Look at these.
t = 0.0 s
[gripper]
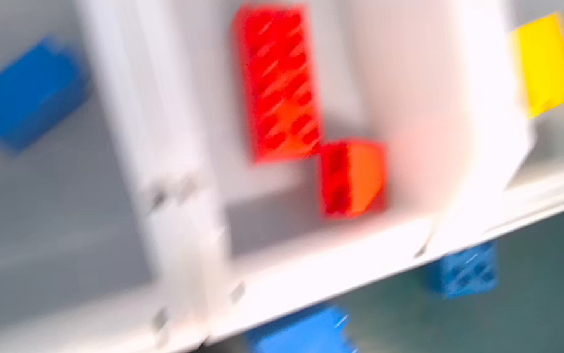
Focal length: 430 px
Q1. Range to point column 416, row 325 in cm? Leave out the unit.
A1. 23.3

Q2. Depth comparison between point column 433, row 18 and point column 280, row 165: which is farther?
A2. point column 280, row 165

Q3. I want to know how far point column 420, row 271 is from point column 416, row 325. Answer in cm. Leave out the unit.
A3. 2.8

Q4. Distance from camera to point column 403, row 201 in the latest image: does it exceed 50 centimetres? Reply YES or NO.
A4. NO.

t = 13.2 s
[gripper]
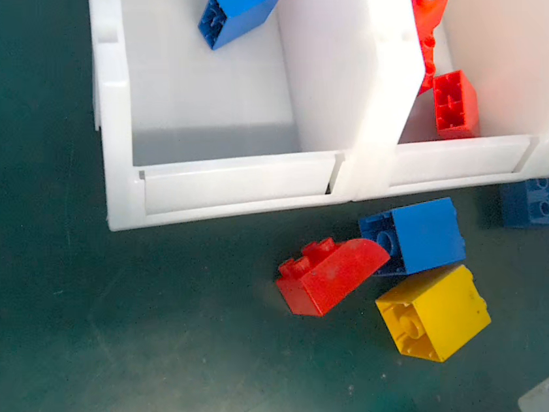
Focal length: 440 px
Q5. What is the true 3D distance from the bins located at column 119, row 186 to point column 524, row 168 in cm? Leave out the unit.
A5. 22.0

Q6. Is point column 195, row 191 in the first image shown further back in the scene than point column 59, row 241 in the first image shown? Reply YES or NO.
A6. NO.

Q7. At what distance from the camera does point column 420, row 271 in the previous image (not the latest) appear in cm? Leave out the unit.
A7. 23.5

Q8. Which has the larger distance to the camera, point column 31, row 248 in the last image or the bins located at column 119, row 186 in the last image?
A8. point column 31, row 248 in the last image

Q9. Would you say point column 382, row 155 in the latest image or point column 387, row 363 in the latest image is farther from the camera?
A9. point column 387, row 363 in the latest image

